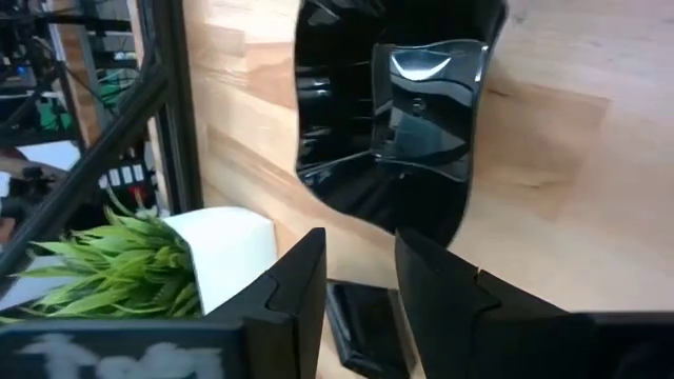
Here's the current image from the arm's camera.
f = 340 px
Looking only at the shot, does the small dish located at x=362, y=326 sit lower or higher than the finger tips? lower
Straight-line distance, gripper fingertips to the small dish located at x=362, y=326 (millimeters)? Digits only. 109
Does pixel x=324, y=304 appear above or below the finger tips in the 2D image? below
